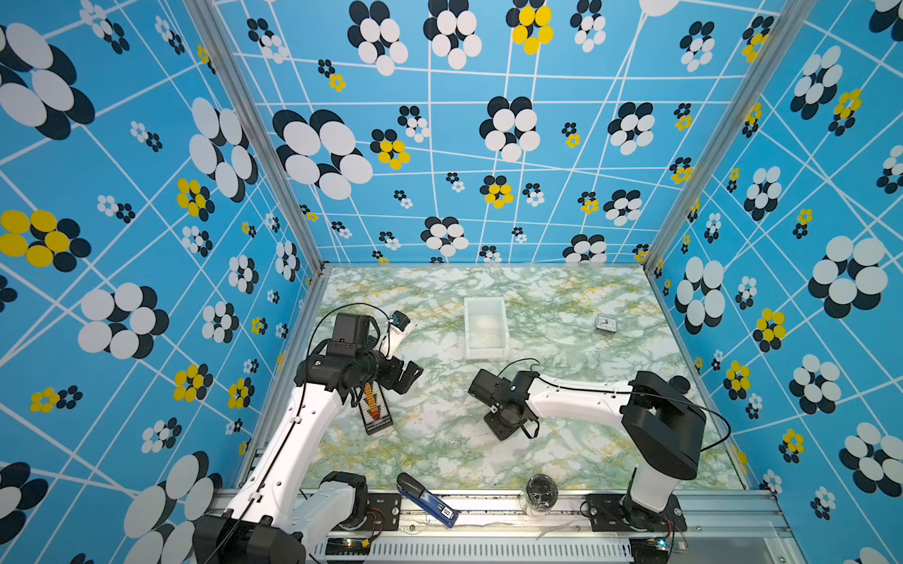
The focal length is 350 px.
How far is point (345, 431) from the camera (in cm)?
86.5
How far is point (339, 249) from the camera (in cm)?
122.2
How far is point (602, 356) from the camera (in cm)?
99.7
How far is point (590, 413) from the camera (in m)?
0.53
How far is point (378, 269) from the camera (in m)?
1.23
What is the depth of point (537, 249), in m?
1.22
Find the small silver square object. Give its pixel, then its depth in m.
(606, 323), 1.042 m
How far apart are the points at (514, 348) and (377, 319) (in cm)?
43.1
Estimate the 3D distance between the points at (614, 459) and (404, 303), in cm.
72.6
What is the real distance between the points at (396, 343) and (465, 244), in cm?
59.5
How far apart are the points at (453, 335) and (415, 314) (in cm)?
14.4
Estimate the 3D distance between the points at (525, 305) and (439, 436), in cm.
48.4
